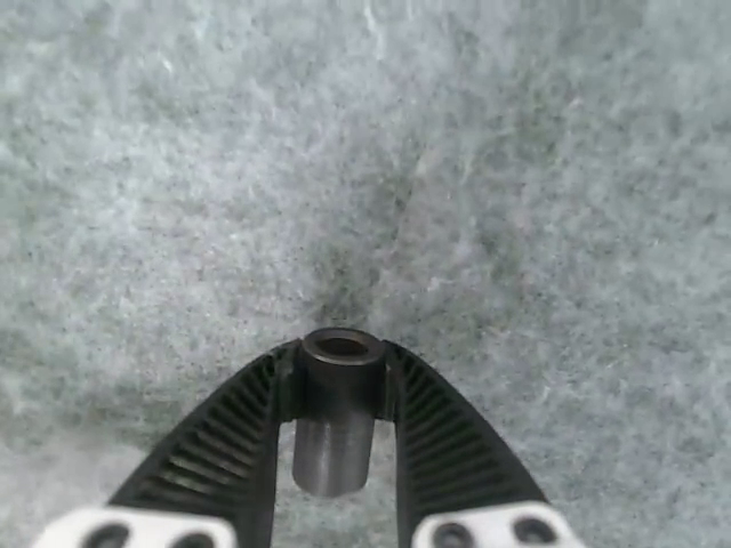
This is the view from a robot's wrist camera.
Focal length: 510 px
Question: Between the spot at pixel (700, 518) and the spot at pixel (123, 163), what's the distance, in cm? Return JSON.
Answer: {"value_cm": 18.4}

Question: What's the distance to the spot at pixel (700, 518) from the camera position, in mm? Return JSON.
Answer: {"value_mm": 147}

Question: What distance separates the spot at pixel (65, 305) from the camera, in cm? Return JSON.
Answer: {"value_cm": 13.4}

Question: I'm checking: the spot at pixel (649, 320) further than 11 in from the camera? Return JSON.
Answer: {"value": false}

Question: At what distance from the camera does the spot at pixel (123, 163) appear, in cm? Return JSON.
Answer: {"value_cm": 12.6}

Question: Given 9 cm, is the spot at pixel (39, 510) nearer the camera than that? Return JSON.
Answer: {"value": false}

